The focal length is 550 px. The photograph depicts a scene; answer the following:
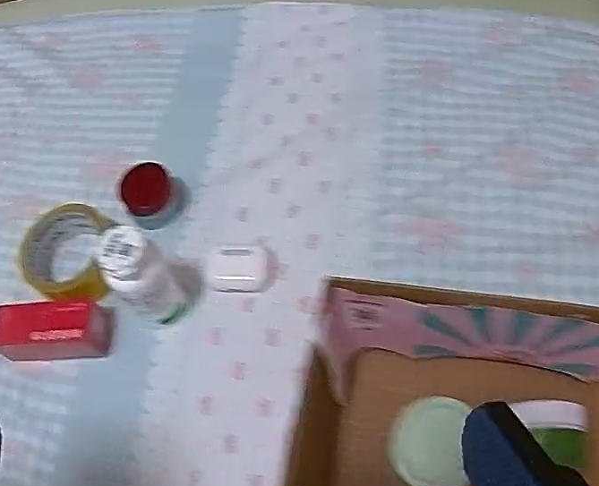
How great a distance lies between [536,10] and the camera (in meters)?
0.63

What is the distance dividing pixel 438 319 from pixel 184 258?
23.9 centimetres

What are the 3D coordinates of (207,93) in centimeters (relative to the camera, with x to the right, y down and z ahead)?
(-10.1, -16.8, 59.2)

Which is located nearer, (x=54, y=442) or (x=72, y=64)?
(x=54, y=442)

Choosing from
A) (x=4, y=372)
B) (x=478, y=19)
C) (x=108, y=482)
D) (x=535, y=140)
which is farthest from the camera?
(x=478, y=19)

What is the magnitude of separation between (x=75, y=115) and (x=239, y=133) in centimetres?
20.9

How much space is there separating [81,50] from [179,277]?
1.265 feet

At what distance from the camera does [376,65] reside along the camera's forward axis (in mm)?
589

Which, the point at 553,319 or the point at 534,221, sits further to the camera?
the point at 534,221

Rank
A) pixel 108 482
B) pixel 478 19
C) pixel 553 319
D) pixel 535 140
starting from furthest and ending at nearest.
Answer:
1. pixel 478 19
2. pixel 535 140
3. pixel 108 482
4. pixel 553 319

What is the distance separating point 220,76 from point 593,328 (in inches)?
18.41

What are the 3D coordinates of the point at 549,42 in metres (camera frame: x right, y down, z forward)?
(0.308, -0.238, 0.584)

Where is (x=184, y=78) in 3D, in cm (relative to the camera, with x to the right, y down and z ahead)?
(-13.0, -19.3, 61.0)

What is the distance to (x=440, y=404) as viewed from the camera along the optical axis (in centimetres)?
36.1

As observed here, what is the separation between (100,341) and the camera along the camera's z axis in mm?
439

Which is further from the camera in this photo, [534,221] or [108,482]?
[534,221]

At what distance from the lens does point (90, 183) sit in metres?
0.54

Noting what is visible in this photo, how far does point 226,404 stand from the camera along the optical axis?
41.9 cm

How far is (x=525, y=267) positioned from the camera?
450mm

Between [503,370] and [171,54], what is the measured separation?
51.3 cm

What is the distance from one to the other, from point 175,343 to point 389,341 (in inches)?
7.03

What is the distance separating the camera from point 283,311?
456 millimetres

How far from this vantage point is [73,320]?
427 mm
